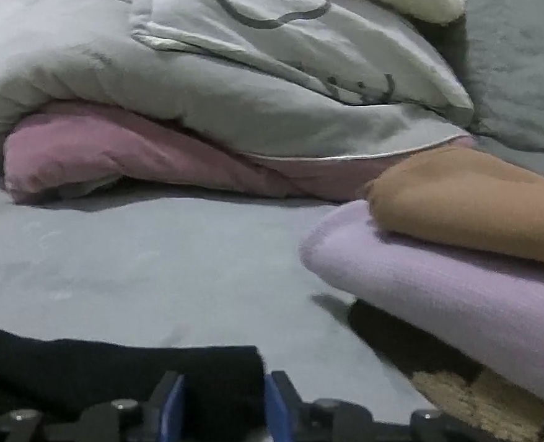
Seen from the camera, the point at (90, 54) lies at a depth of 370 mm.
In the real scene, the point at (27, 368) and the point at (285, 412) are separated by 98 mm, point to point.
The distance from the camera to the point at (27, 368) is 140 mm.
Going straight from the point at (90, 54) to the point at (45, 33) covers 61 mm.
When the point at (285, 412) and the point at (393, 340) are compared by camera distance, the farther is the point at (393, 340).
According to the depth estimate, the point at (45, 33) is 375 mm from the camera.
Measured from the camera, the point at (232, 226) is 358 mm away.
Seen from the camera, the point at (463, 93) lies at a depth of 461 mm.
